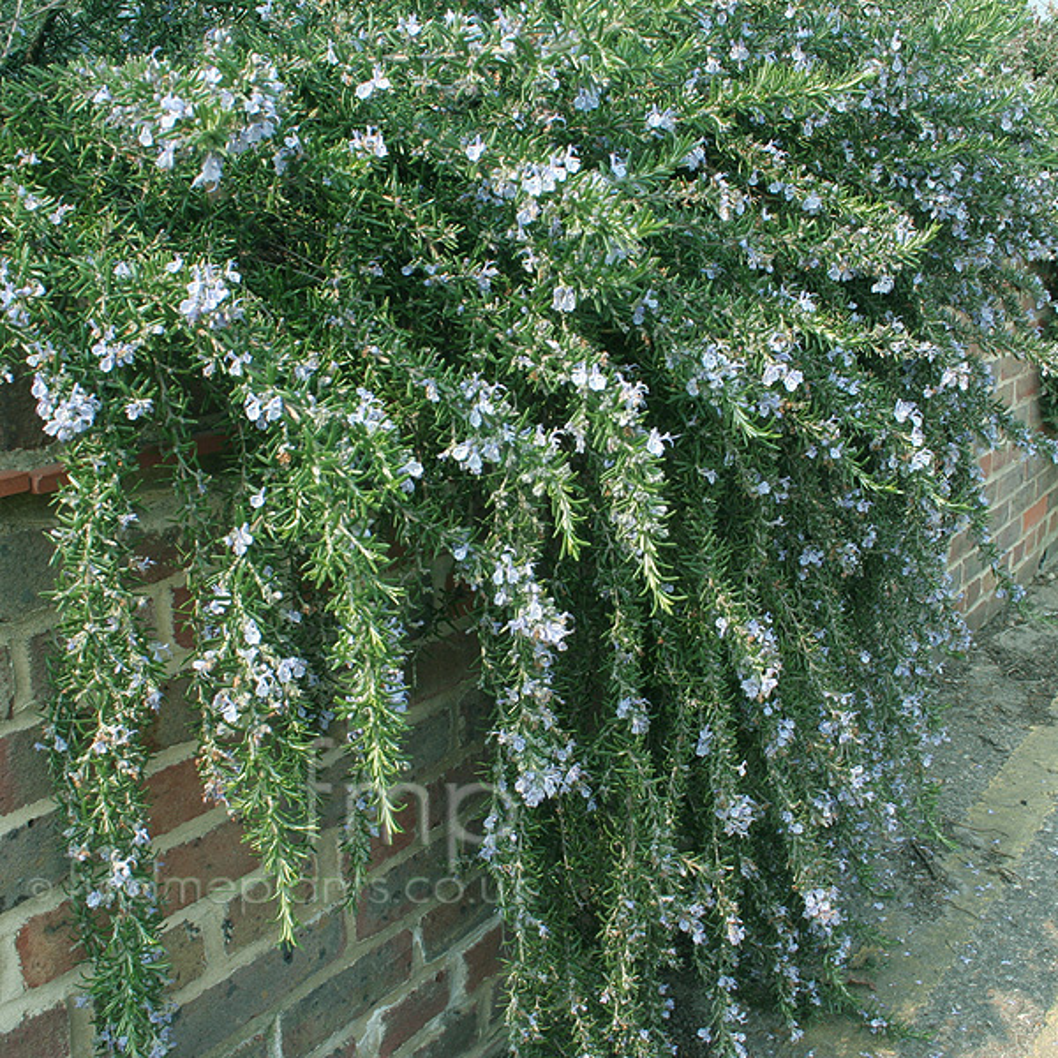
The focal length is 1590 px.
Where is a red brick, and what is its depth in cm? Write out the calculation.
Location: (346, 997)
Edge pixels: (283, 1044), (409, 949)
Span in the image = sqrt((409 - 283)^2 + (1044 - 949)^2) = 158 px
Real span: about 16.5 cm
Distance = focal length * real span / span in the image = 1590 * 16.5 / 158 = 166.0 cm
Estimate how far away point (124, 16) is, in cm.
149.1
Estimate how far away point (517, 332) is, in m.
1.358
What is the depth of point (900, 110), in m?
1.673
